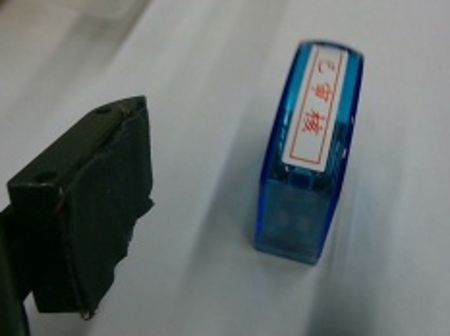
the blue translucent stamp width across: 1.9 centimetres
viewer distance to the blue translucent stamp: 9.9 centimetres
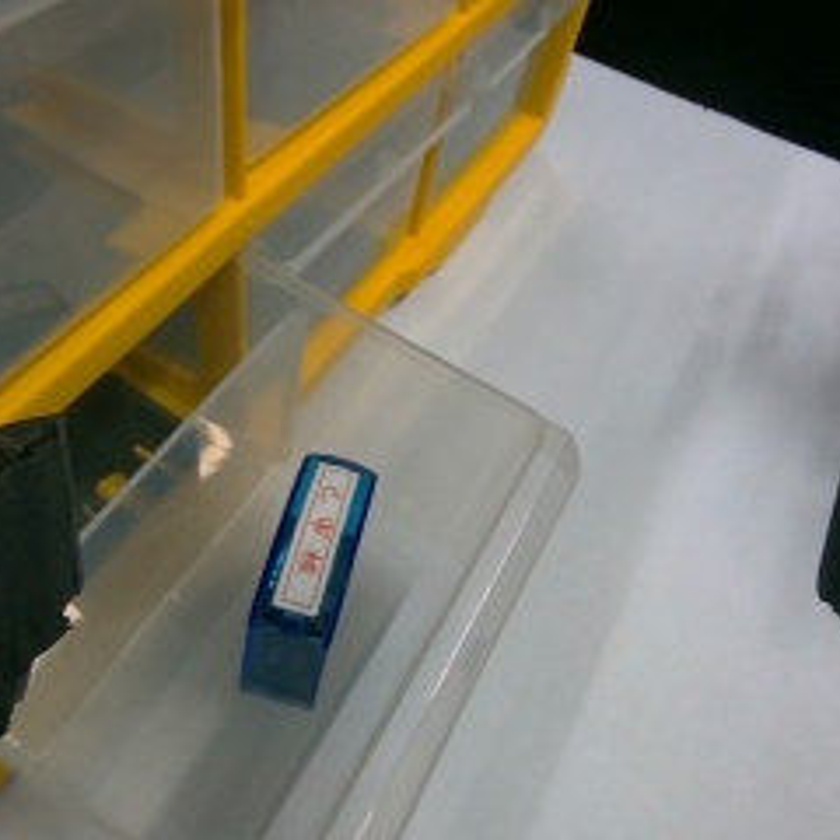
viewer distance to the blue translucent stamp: 17.2 centimetres
